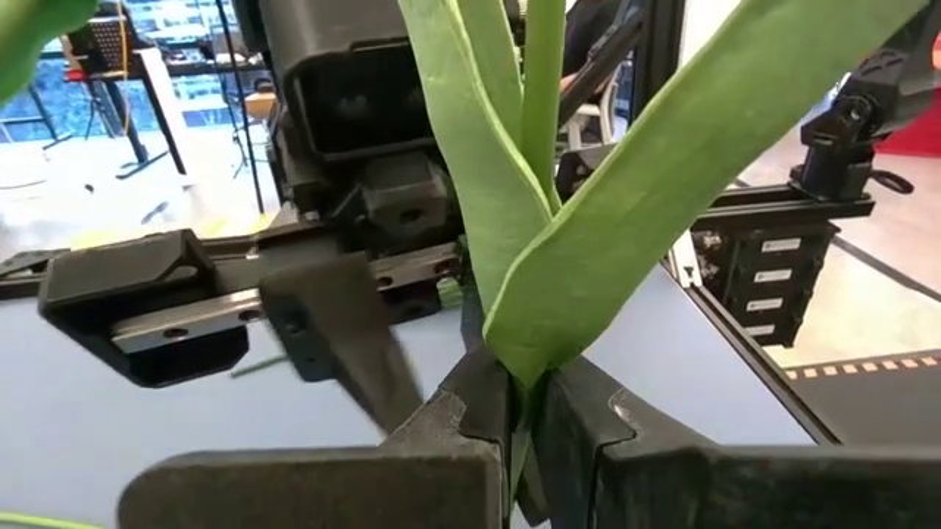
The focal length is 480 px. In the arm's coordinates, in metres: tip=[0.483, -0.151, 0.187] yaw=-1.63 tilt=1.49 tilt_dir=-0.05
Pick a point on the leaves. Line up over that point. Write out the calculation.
Leaves: pixel (515, 360)
Where the gripper would land: (519, 352)
Error right in the picture ≈ -0.003 m
Error up in the picture ≈ -0.021 m
Picture right, in the arm's axes = (cos(yaw), sin(yaw)) = (cos(-1.63), sin(-1.63)) = (-0.059, -0.998)
Picture up, in the arm's axes = (-sin(yaw), cos(yaw)) = (0.998, -0.059)
Move = error right × picture right + error up × picture up = -0.003 × (-0.059, -0.998) + (-0.021) × (0.998, -0.059) = (-0.021, 0.004) m
Target = tip + move = (0.483, -0.151) + (-0.021, 0.004) = (0.462, -0.147) m
Distance to move = √((-0.021)² + 0.004²) = 0.021 m
Lined up before the move (within 0.02 m)? 0.021 ≥ 0.02, so no
